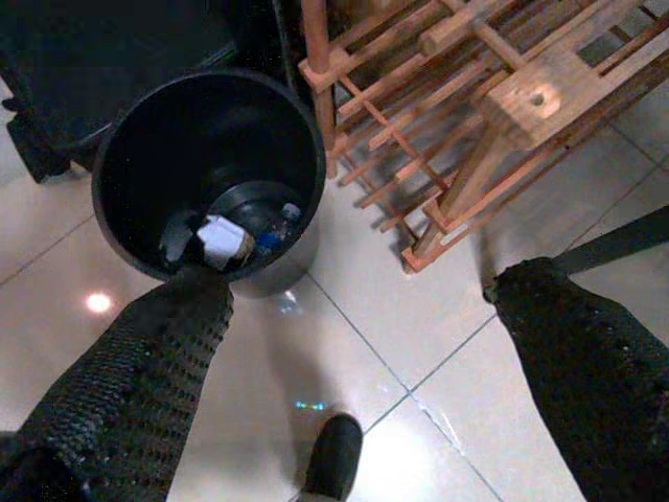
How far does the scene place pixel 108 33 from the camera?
0.53 metres

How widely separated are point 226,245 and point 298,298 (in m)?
0.14

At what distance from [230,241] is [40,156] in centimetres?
38.3

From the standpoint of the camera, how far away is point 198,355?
8.3 centimetres

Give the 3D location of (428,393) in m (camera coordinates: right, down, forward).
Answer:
(0.140, 0.222, 0.621)

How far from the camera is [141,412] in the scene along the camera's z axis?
0.204 feet

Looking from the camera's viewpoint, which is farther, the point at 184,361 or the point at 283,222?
the point at 283,222

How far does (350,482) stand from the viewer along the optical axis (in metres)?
0.56

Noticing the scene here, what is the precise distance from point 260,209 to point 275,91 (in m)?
0.26

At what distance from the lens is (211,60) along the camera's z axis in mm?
502

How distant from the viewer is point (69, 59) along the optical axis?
1.705 ft

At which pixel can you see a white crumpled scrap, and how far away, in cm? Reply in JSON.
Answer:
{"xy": [221, 237], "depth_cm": 66.5}

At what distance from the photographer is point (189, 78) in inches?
18.52

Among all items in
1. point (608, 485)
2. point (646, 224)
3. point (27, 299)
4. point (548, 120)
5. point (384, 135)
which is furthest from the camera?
point (27, 299)

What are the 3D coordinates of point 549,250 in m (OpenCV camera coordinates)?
(0.341, 0.009, 0.658)

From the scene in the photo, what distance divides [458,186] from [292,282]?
1.138ft

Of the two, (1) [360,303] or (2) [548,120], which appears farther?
(1) [360,303]

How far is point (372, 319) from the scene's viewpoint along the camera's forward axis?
65.1cm
